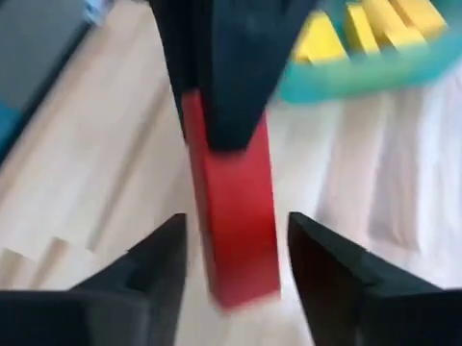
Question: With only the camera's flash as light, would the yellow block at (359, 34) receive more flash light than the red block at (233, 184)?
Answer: No

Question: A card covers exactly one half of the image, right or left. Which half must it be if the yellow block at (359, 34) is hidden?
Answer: Right

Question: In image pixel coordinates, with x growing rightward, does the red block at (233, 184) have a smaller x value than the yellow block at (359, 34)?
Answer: Yes

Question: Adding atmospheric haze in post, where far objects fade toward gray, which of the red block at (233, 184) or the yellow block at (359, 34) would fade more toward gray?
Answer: The yellow block

